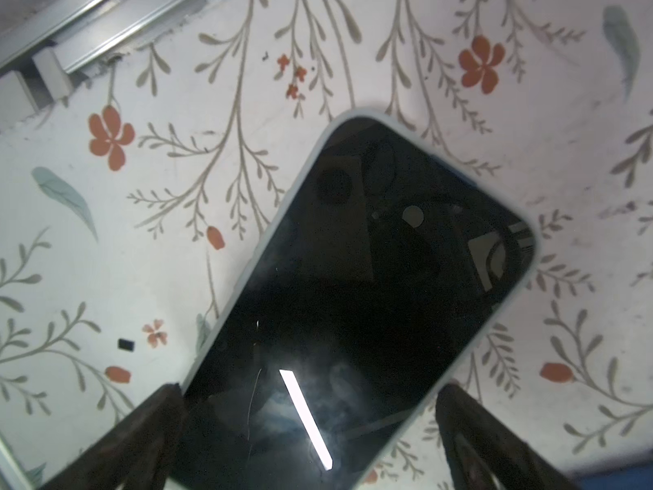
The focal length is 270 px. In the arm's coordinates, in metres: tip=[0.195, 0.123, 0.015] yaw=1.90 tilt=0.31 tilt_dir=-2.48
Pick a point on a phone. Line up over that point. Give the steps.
Phone: pixel (394, 256)
Going straight down, the gripper lands at: (307, 398)
Offset right in the image ~ 0.027 m
Offset up in the image ~ 0.048 m
Image right, in the arm's axes = (cos(yaw), sin(yaw)) = (cos(1.90), sin(1.90)) = (-0.323, 0.946)
Image up, in the arm's axes = (-sin(yaw), cos(yaw)) = (-0.946, -0.323)
Move = offset right * image right + offset up * image up = 0.027 * (-0.323, 0.946) + 0.048 * (-0.946, -0.323) = (-0.054, 0.010) m
New position = tip + move = (0.195, 0.123) + (-0.054, 0.010) = (0.141, 0.133) m
Distance to move = sqrt((-0.054)**2 + 0.010**2) = 0.055 m
Lined up before the move (within 0.02 m)? 0.055 >= 0.02, so no
